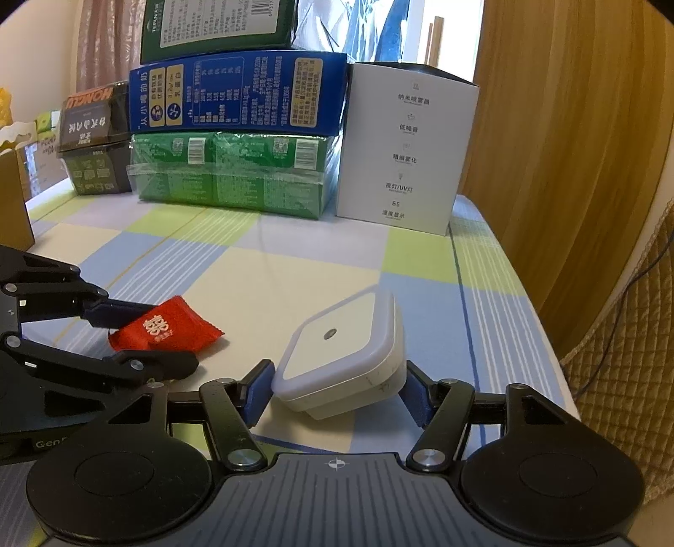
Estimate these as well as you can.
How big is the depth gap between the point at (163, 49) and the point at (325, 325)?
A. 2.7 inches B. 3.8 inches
B
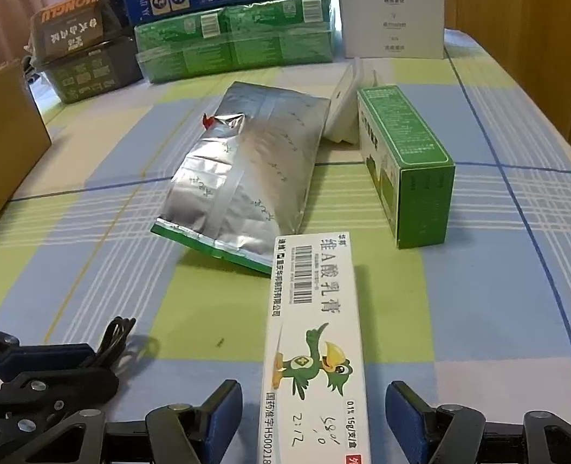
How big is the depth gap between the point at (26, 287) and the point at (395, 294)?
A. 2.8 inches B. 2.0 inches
B
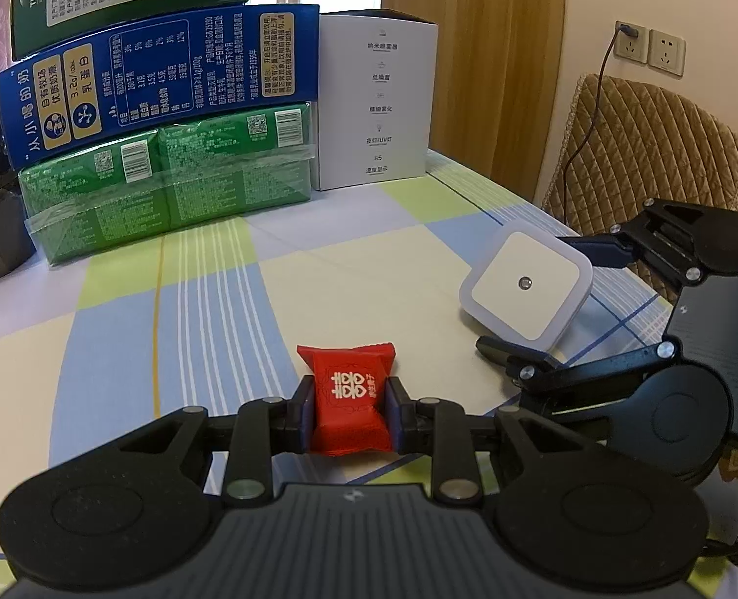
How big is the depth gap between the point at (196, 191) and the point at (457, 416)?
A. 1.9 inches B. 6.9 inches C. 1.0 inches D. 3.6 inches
B
